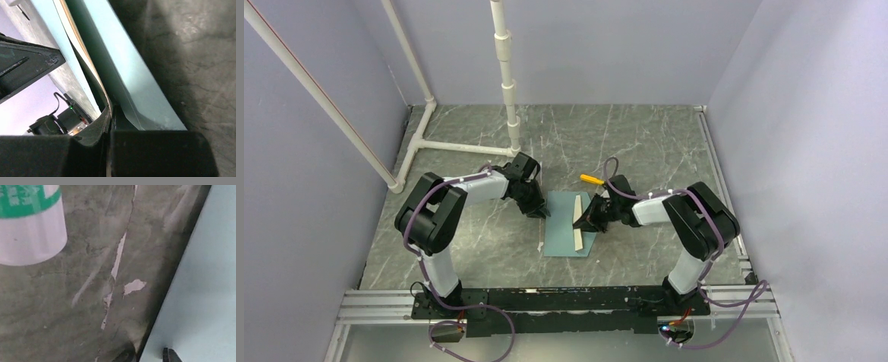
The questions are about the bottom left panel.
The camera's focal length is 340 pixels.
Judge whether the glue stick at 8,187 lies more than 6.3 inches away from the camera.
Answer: No.
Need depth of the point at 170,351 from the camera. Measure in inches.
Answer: 5 inches.
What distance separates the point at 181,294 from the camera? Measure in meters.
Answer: 0.13 meters.
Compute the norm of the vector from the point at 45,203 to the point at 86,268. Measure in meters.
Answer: 0.04 meters.
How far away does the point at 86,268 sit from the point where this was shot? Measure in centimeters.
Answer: 11 centimeters.
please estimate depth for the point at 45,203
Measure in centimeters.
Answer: 7 centimeters.
